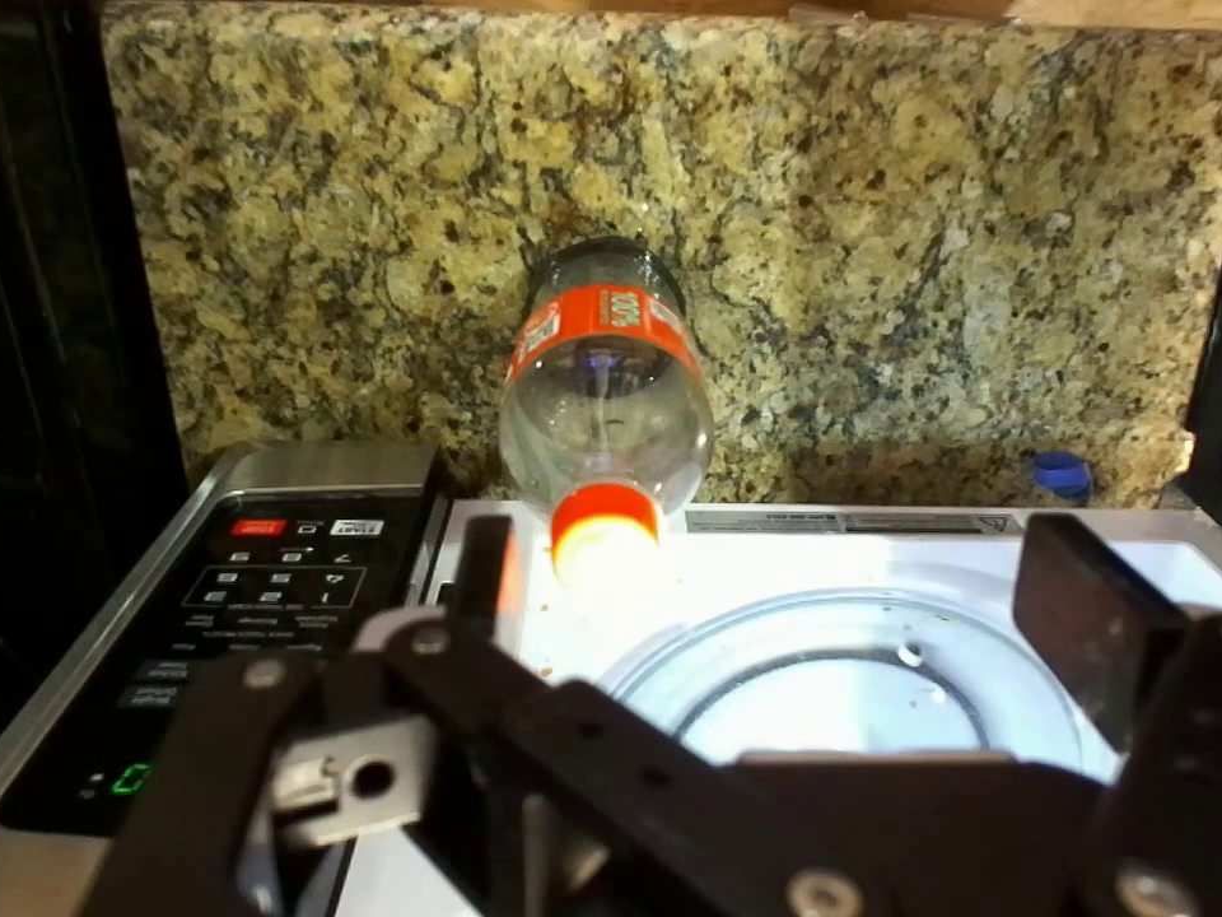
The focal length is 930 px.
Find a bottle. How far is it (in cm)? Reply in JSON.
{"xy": [607, 412], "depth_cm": 28.7}
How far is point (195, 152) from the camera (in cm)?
41.0
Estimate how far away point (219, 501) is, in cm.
39.1
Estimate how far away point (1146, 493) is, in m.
0.49
